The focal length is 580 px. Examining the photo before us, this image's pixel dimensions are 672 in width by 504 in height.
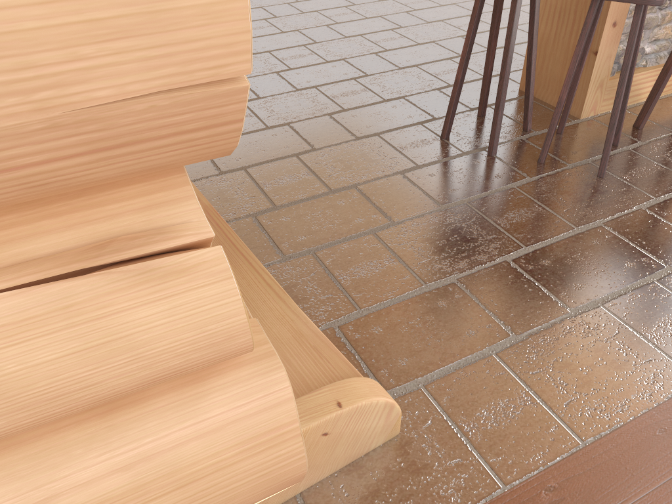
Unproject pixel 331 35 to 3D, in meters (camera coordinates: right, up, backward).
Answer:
(-0.04, 1.79, -4.82)

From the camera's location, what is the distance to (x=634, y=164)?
3063mm

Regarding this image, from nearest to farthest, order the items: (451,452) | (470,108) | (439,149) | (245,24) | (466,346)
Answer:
(245,24)
(451,452)
(466,346)
(439,149)
(470,108)

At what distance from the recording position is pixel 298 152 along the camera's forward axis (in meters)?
3.21

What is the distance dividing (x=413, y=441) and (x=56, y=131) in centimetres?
150

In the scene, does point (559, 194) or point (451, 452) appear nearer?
point (451, 452)

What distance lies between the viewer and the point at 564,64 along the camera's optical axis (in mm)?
3488

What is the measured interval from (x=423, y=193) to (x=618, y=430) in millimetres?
1428

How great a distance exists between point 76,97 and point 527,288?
207cm

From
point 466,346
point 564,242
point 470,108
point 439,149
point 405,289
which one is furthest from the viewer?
point 470,108

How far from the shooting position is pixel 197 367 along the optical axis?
2.49 ft

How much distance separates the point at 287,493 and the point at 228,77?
1.33 m

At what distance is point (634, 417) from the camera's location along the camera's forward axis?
181 centimetres

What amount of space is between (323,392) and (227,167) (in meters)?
1.81

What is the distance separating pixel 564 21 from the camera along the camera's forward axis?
340 cm

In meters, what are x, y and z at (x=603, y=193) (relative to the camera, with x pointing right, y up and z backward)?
(1.30, 0.28, -2.84)

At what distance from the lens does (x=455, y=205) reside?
9.08 feet

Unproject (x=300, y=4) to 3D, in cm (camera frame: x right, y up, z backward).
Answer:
(-34, 237, -558)

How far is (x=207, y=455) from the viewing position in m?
0.82

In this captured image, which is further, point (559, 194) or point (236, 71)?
point (559, 194)

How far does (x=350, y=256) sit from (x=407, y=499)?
110 centimetres

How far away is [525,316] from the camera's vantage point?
2167 millimetres

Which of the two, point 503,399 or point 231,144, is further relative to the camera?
point 503,399
